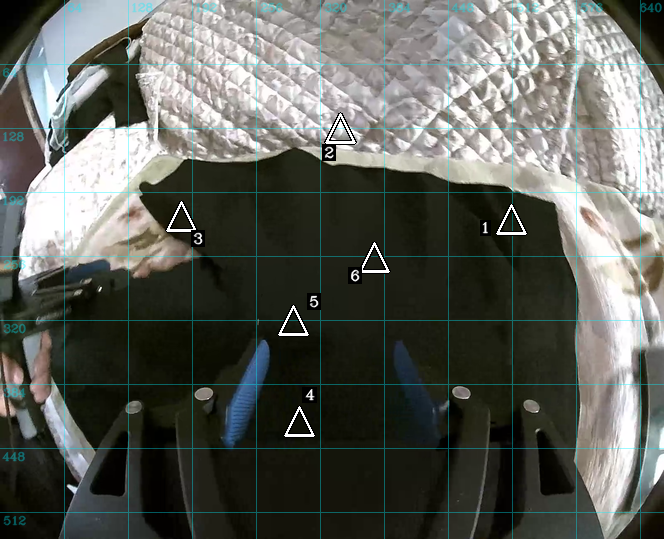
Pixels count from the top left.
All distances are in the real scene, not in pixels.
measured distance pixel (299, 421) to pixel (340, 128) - 15.3 inches
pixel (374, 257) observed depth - 7.8 inches
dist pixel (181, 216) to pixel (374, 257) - 9.2 inches
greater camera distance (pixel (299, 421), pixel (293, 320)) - pixel (293, 320)
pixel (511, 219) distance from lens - 7.6 inches
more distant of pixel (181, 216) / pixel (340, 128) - pixel (340, 128)
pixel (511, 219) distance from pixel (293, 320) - 8.5 inches
